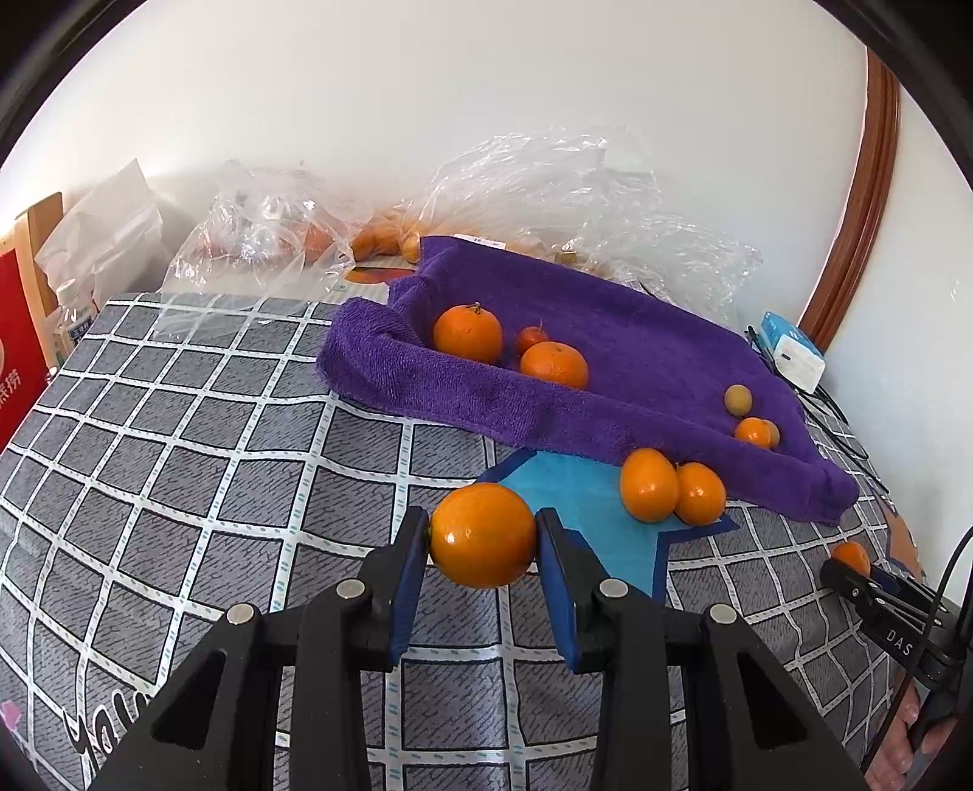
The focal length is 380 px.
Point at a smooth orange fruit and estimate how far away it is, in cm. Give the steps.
Position in the image: (481, 531)
Edge pixels: (430, 535), (535, 535)
Size in pixels = 535 - 430 = 105 px
Real size ≈ 3.0 cm
Depth = focal length * real size / size in pixels = 380 * 3.0 / 105 = 10.9 cm
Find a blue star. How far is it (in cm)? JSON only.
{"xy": [579, 487], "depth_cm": 18.3}
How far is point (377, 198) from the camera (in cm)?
39.6
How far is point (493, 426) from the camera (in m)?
0.19
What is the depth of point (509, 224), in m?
0.38
